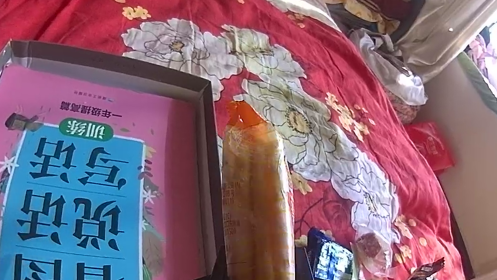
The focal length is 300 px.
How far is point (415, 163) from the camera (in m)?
0.49
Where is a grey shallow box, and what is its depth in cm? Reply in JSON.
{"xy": [89, 66], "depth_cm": 23.7}
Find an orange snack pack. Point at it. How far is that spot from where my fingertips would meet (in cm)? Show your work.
Where the fingertips would meet: at (264, 255), depth ≈ 13.1 cm
Orange snack pack: at (256, 177), depth ≈ 10.7 cm
Ahead = object depth − fingertip depth = 10.7 − 13.1 = -2.4 cm
Right of the fingertips ≈ -0.3 cm
Down from the fingertips ≈ -3.5 cm
Total distance = √(ahead² + right² + down²) = √((-2.4)² + (-0.3)² + (-3.5)²) = 4.3 cm
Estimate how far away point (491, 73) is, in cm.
141.5
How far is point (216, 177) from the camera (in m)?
0.24
